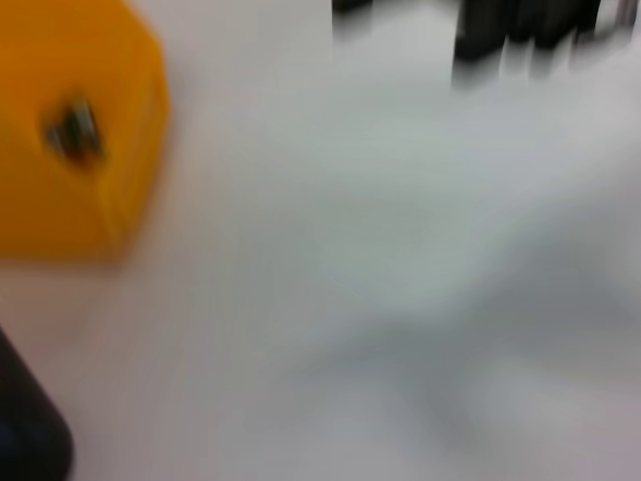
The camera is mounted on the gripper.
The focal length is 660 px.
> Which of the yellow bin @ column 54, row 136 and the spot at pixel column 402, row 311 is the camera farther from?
Farther: the yellow bin @ column 54, row 136
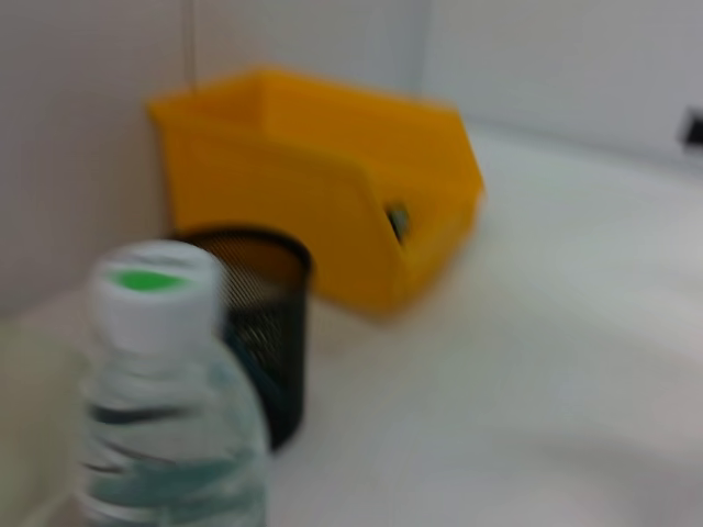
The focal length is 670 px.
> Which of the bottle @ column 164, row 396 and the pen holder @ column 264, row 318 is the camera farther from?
Farther: the pen holder
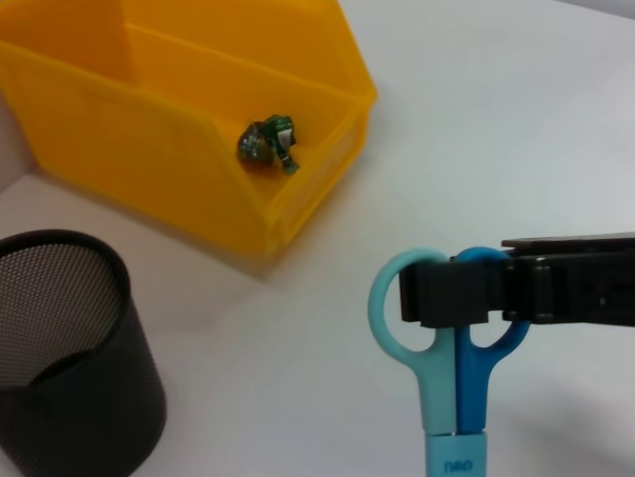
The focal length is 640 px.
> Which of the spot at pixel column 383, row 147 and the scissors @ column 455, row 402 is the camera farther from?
Farther: the spot at pixel column 383, row 147
